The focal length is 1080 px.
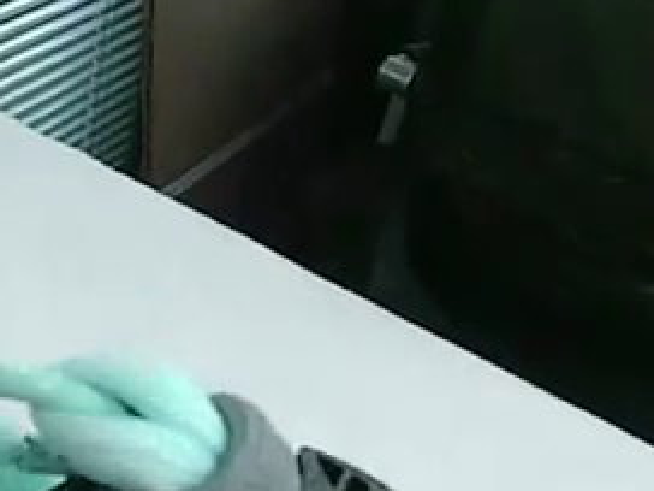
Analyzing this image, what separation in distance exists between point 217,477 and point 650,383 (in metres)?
0.72

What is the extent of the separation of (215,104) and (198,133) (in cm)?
3.3

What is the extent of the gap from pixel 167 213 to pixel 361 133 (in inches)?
32.20

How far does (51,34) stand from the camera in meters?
1.01

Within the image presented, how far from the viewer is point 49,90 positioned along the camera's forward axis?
103.7 cm

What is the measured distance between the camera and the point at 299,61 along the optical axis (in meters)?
1.16

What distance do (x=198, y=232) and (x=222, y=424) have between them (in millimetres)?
421

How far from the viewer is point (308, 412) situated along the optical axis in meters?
0.46

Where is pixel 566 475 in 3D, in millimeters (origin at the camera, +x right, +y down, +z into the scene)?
(102, 98, 465)

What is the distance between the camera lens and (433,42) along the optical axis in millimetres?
720

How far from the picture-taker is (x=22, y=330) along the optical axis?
1.503 ft

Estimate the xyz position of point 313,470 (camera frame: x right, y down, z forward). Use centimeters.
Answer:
(-0.2, 2.7, 12.8)

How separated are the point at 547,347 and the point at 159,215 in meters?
0.38

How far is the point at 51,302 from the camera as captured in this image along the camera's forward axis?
47.5 cm

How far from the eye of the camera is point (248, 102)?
111.3 centimetres

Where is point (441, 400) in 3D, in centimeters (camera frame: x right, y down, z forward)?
(5.1, 6.9, 48.3)

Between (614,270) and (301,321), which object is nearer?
(301,321)

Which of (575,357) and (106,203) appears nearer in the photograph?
(106,203)

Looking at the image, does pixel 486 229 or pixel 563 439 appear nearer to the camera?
pixel 563 439

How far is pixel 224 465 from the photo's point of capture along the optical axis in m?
0.12

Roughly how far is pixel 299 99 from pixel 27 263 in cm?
73.0
